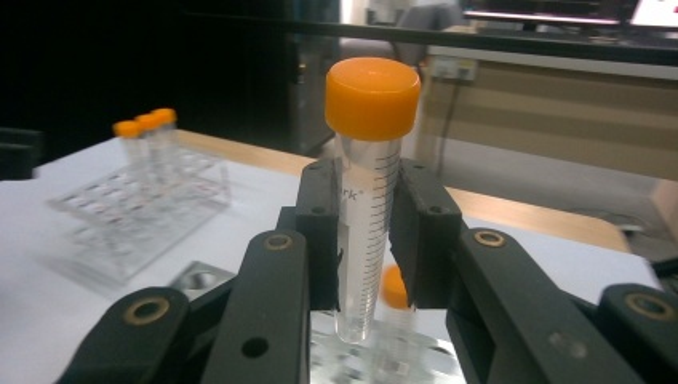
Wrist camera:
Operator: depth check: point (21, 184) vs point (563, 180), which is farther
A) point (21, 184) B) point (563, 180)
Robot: B)
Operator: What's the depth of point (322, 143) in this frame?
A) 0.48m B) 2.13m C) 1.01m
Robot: B)
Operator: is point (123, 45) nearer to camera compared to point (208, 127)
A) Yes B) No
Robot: A)
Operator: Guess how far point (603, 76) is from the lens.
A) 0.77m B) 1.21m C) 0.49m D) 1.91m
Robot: B)
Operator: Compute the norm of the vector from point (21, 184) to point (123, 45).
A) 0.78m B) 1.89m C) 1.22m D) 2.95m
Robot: A)
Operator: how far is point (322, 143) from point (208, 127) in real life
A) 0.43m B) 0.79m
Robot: B)
